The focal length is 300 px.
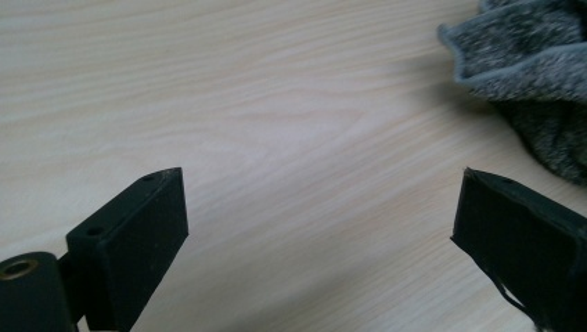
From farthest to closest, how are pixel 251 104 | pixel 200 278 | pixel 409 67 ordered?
pixel 409 67 > pixel 251 104 > pixel 200 278

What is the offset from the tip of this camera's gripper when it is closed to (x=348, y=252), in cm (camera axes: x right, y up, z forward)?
(1.4, -3.2, 1.9)

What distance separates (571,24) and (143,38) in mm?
228

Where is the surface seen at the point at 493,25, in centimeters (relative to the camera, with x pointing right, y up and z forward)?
(10.6, 7.4, 15.6)

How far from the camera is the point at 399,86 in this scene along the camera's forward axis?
188 mm

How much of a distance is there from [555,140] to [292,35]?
0.547 feet

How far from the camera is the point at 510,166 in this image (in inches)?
6.67

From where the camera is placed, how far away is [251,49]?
0.184 m

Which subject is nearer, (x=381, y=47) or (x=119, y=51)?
(x=119, y=51)

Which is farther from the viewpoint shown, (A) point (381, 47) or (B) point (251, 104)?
(A) point (381, 47)

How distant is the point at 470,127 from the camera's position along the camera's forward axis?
7.09 inches

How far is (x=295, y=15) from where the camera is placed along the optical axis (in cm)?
20.7

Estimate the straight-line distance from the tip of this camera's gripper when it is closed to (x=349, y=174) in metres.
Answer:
0.043

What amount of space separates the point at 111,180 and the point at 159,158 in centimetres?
2.2

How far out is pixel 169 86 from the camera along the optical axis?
161 millimetres

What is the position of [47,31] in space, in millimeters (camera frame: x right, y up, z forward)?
(-138, 76, 168)

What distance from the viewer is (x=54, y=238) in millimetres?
117

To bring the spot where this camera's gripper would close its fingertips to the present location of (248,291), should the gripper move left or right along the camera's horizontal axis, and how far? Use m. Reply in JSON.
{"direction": "left", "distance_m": 0.028}

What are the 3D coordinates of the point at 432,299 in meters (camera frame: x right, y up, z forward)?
(0.060, -0.057, 0.127)

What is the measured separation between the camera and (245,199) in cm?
13.7

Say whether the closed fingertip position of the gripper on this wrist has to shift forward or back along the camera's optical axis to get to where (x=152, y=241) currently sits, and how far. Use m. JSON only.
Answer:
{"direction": "back", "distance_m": 0.039}

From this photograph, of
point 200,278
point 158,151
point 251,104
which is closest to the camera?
point 200,278

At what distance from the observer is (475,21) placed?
15.8 cm

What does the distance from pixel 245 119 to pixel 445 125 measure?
11.8cm

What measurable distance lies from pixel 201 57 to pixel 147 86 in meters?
0.036

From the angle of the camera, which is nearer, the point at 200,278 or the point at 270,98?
the point at 200,278

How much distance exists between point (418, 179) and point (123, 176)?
0.144 meters
